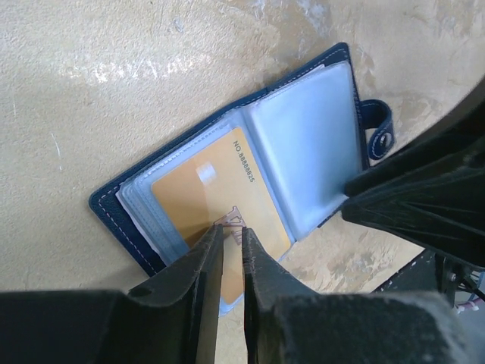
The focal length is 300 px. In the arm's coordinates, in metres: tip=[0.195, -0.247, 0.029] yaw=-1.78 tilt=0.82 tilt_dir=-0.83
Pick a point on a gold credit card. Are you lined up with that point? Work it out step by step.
Gold credit card: at (217, 187)
Where the gripper would land if lowered vertically: (222, 227)
Error right in the picture ≈ -0.003 m
Error up in the picture ≈ 0.022 m
Picture right, in the arm's axes = (cos(yaw), sin(yaw)) = (cos(-1.78), sin(-1.78)) = (-0.208, -0.978)
Picture up, in the arm's axes = (-sin(yaw), cos(yaw)) = (0.978, -0.208)
Move = error right × picture right + error up × picture up = -0.003 × (-0.208, -0.978) + 0.022 × (0.978, -0.208) = (0.022, -0.002) m
Goal = tip + move = (0.195, -0.247) + (0.022, -0.002) = (0.217, -0.249) m
Length of the move = √(0.022² + (-0.002)²) = 0.022 m
Lined up (within 0.02 m)? 0.022 ≥ 0.02, so no
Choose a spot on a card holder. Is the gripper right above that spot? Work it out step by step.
Card holder: at (304, 125)
Where the gripper would land if lowered vertically: (222, 227)
Error right in the picture ≈ 0.054 m
Error up in the picture ≈ 0.052 m
Picture right, in the arm's axes = (cos(yaw), sin(yaw)) = (cos(-1.78), sin(-1.78)) = (-0.208, -0.978)
Picture up, in the arm's axes = (-sin(yaw), cos(yaw)) = (0.978, -0.208)
Move = error right × picture right + error up × picture up = 0.054 × (-0.208, -0.978) + 0.052 × (0.978, -0.208) = (0.040, -0.064) m
Goal = tip + move = (0.195, -0.247) + (0.040, -0.064) = (0.235, -0.311) m
Length of the move = √(0.040² + (-0.064)²) = 0.075 m
Lined up (within 0.02 m)? 0.075 ≥ 0.02, so no
